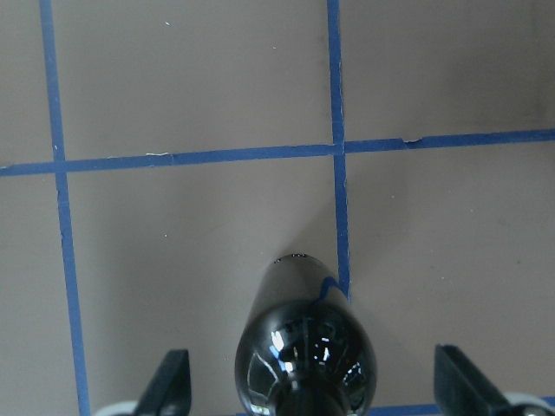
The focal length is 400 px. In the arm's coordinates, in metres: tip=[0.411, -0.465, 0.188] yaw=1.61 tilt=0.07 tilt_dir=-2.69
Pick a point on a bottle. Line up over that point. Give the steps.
Bottle: pixel (305, 360)
Spot straight below the gripper: (307, 330)
Error right in the image ≈ -0.001 m
Error up in the image ≈ -0.010 m
Image right, in the arm's axes = (cos(yaw), sin(yaw)) = (cos(1.61), sin(1.61)) = (-0.039, 0.999)
Image up, in the arm's axes = (-sin(yaw), cos(yaw)) = (-0.999, -0.039)
Move = error right × image right + error up × image up = -0.001 × (-0.039, 0.999) + (-0.010) × (-0.999, -0.039) = (0.010, -0.001) m
Target = tip + move = (0.411, -0.465) + (0.010, -0.001) = (0.421, -0.466) m
Distance to move = √(0.010² + (-0.001)²) = 0.010 m
Lined up before the move (within 0.02 m)? 0.010 < 0.02, so yes
